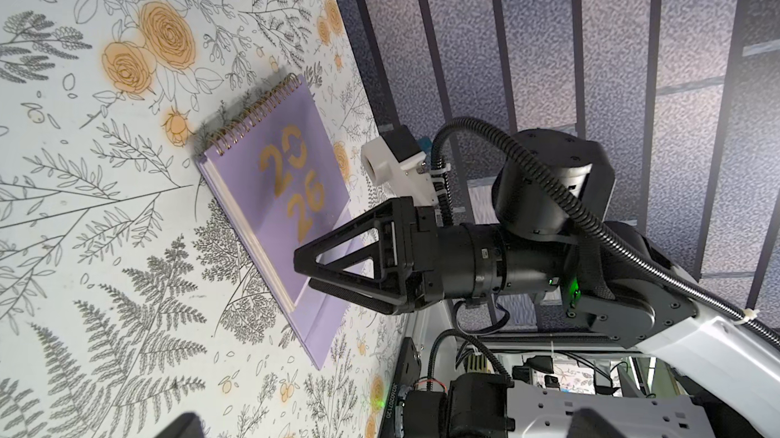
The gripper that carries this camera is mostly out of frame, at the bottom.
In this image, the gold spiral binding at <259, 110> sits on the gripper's left.
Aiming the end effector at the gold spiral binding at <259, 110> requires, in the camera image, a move up.
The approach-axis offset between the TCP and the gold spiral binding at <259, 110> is 9.4 in.
